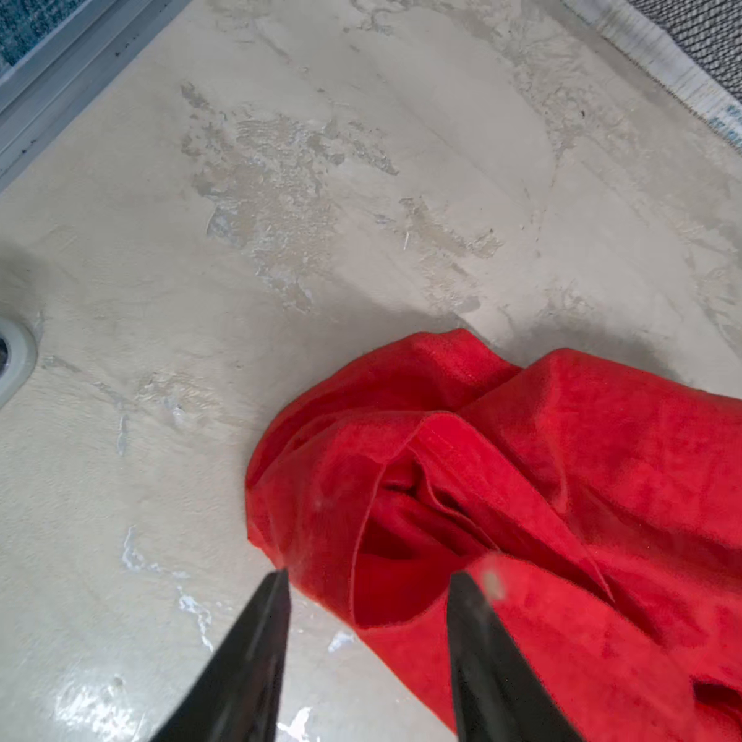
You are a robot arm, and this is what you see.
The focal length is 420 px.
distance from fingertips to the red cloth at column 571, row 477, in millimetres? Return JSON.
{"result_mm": 149}
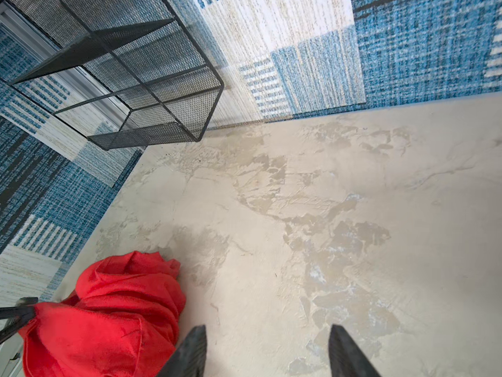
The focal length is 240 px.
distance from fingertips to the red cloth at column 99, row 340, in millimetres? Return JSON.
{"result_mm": 271}
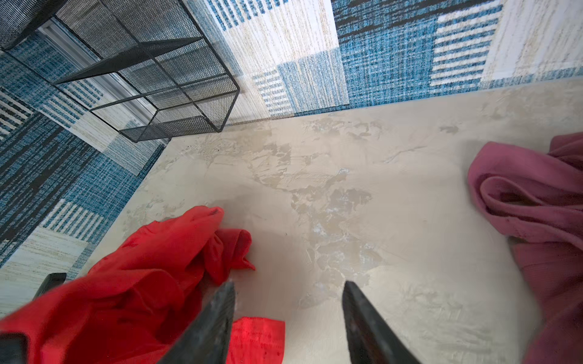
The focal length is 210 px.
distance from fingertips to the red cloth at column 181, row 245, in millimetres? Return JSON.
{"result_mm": 214}
